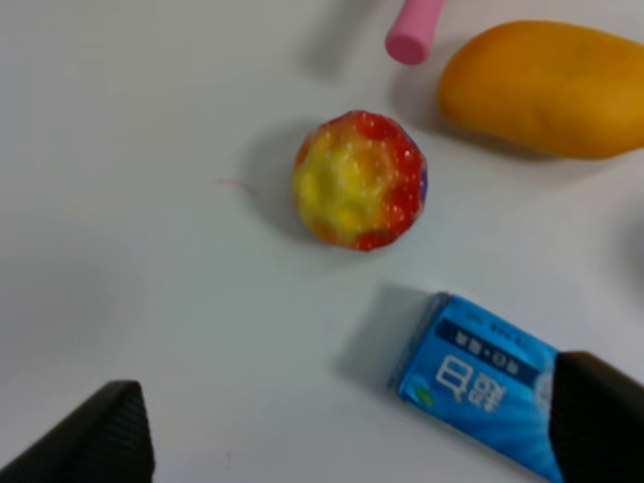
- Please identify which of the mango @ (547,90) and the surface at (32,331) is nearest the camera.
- the mango @ (547,90)
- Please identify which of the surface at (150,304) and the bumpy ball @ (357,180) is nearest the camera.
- the bumpy ball @ (357,180)
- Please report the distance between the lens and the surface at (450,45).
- 31 cm
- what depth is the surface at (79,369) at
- 30 cm
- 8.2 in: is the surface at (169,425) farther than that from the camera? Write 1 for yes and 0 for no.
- 1
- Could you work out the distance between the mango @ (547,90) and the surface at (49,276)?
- 25 cm
